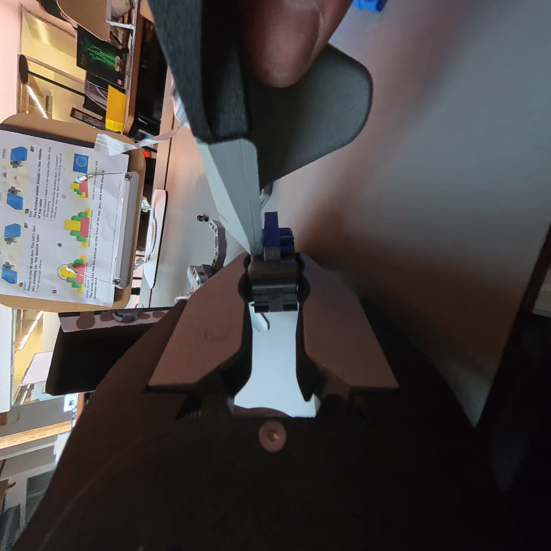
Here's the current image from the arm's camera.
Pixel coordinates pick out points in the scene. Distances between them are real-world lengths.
Q: Please estimate how far point (474,290) lies from point (13,67).
A: roughly 725 cm
Q: Who is nearer to the camera, point (70,38) or point (250,14)?
A: point (250,14)
Q: What distance is point (474,290) from the camera at?
A: roughly 8 cm
Q: Which is nearer to us in this shot, point (13,67) or point (124,286)?
A: point (124,286)
Q: What's the camera's distance to point (128,43)?
A: roughly 146 cm
Q: how far away is point (250,14) from point (124,286)
A: roughly 48 cm
